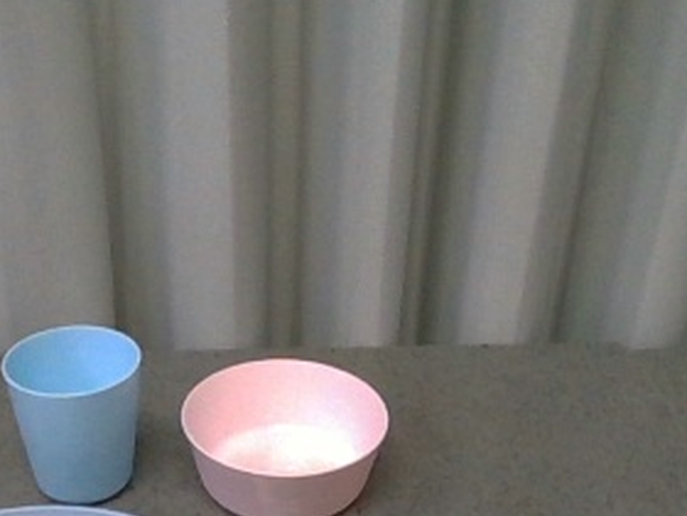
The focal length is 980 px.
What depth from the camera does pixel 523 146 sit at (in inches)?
27.45

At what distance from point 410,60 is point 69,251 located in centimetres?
26.5

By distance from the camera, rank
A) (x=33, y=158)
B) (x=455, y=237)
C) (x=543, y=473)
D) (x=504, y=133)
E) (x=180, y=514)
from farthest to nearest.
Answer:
1. (x=455, y=237)
2. (x=504, y=133)
3. (x=33, y=158)
4. (x=543, y=473)
5. (x=180, y=514)

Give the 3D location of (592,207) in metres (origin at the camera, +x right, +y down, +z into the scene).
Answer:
(0.181, -0.035, 0.754)

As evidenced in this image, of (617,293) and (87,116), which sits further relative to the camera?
(617,293)

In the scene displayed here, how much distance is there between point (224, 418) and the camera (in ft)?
1.943

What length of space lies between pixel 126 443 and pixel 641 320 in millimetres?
412

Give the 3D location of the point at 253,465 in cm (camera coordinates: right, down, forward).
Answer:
(-5.4, 12.5, 58.1)

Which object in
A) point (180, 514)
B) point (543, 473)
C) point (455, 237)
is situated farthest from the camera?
point (455, 237)

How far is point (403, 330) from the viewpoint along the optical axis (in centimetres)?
76.2

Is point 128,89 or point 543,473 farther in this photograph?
point 128,89

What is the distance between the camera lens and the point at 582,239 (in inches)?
30.05

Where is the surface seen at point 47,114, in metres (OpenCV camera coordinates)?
(-0.192, -0.093, 0.632)

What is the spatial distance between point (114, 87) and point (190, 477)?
268mm

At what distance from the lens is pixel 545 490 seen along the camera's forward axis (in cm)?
58.1

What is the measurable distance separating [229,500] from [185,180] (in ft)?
0.793

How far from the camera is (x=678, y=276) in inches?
29.31

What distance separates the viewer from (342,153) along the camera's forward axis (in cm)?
69.7

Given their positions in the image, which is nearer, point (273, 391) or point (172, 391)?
point (273, 391)

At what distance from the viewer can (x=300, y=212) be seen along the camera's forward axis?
2.377 ft

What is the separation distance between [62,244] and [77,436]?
0.198 meters

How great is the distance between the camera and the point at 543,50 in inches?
26.33

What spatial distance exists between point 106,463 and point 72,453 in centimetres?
2.2
